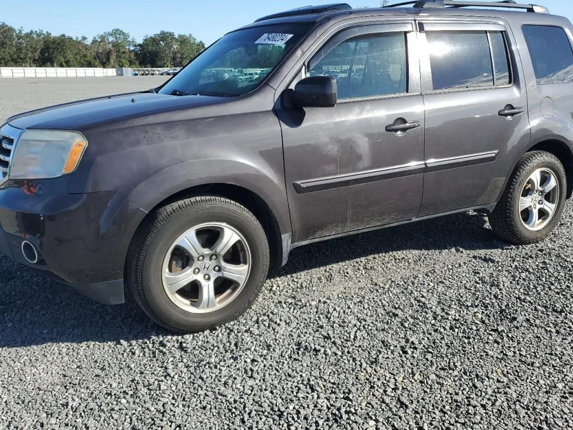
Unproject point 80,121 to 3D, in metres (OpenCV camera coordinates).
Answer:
(-1.23, -0.56, 3.33)

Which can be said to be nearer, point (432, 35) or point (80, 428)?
point (80, 428)

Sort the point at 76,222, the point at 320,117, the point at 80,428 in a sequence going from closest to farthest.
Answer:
the point at 80,428 < the point at 76,222 < the point at 320,117

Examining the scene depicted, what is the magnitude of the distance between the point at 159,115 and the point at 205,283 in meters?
1.06

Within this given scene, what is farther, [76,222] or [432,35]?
[432,35]

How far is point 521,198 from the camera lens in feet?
15.8

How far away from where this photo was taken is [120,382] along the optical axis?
9.72 feet

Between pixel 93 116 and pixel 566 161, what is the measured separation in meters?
4.18

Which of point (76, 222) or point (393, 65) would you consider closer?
point (76, 222)

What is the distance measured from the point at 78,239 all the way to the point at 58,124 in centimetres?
75

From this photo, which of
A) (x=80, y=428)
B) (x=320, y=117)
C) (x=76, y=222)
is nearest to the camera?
(x=80, y=428)

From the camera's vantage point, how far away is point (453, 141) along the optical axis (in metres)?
4.25

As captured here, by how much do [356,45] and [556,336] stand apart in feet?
7.59

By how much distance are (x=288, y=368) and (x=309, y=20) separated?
2411 millimetres

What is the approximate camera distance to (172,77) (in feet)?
15.6

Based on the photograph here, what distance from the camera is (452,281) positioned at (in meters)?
4.18

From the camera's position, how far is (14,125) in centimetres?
369

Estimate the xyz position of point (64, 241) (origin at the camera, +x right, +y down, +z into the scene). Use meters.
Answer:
(-1.23, 0.15, 3.11)

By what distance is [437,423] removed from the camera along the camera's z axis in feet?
8.39

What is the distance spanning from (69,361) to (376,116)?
98.2 inches

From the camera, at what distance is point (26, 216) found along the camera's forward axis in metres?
3.16

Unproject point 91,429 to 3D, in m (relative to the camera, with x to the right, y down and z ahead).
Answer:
(-0.89, 0.98, 2.58)

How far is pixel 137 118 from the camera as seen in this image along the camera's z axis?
3299 millimetres
